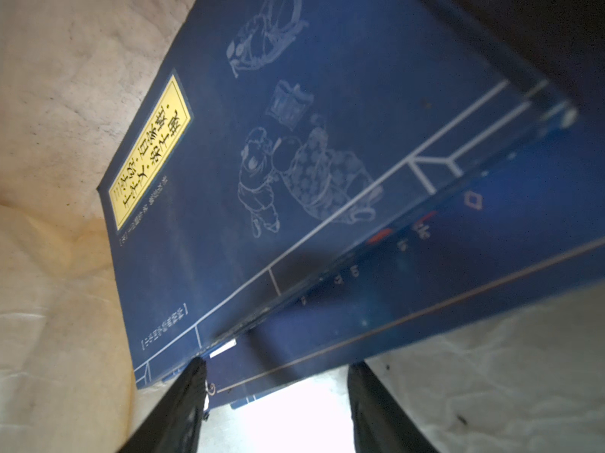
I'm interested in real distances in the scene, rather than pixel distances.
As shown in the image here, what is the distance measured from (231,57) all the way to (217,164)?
0.04 meters

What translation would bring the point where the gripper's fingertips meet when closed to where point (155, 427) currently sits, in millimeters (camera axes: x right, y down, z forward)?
(-27, -3, -35)

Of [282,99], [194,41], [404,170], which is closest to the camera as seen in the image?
[404,170]

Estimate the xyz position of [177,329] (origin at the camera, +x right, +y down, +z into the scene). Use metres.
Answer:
(-0.051, 0.039, 0.099)

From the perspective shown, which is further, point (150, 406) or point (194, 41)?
point (150, 406)

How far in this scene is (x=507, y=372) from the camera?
0.277ft

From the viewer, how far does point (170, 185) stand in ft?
0.36

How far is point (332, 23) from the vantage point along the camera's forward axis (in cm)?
7.2

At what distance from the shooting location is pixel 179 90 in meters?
0.11

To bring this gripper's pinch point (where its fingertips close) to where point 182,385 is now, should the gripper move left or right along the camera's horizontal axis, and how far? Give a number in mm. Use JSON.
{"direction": "left", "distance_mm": 28}

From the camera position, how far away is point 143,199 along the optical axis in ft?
0.40

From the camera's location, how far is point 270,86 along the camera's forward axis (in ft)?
0.27

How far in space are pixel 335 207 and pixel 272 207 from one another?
22 millimetres

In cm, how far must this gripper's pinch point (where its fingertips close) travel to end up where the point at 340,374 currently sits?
3.3

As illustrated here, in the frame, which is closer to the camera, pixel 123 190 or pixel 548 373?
pixel 548 373

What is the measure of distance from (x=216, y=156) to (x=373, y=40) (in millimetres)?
62

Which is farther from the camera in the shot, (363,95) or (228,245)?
(228,245)

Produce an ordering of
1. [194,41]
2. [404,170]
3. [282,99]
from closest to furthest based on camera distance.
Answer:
1. [404,170]
2. [282,99]
3. [194,41]

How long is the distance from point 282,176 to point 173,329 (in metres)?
0.07

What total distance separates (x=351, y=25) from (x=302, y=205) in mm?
46

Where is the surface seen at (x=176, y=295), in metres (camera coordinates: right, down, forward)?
(-0.054, 0.027, 0.102)

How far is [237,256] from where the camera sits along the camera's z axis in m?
0.09

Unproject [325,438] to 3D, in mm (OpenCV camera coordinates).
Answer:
(9, 86, 112)

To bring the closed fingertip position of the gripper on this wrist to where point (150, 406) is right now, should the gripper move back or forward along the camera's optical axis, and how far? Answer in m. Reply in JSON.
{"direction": "forward", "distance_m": 0.038}

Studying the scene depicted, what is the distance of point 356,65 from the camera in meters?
0.07

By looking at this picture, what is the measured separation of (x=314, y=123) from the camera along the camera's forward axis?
7.4 centimetres
